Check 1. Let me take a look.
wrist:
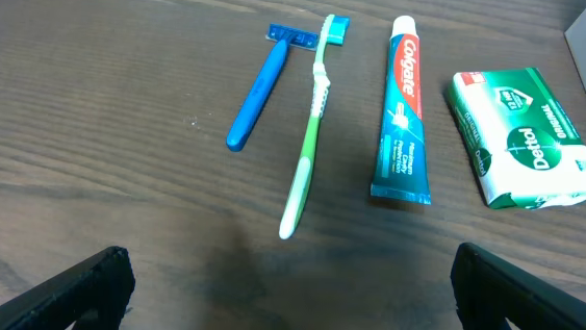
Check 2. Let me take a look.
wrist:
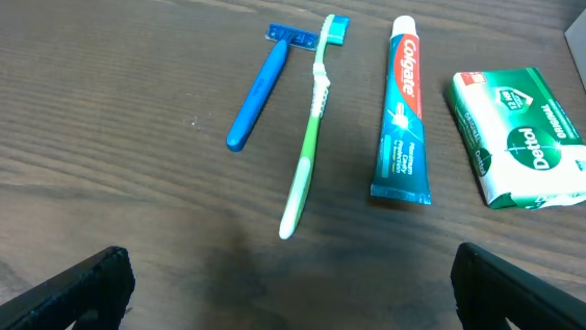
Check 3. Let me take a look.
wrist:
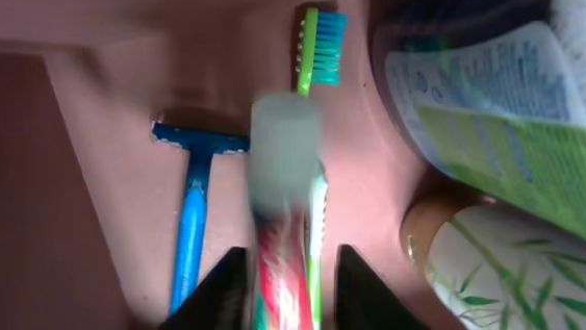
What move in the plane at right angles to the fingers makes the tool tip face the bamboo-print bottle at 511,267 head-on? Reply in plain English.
Adjust 7.5 cm right and 1.2 cm down.
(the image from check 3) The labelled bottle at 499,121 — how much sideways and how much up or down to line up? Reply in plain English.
Move the gripper 5.7 cm right and 3.9 cm up.
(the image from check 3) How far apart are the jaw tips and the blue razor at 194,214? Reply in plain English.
approx 6.3 cm
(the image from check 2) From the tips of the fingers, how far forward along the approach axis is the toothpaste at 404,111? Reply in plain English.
About 13.0 cm, forward only.
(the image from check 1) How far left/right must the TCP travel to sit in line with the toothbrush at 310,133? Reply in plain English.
Roughly 1.8 cm right.
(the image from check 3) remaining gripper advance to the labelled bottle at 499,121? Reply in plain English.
I'd say 1.0 cm.
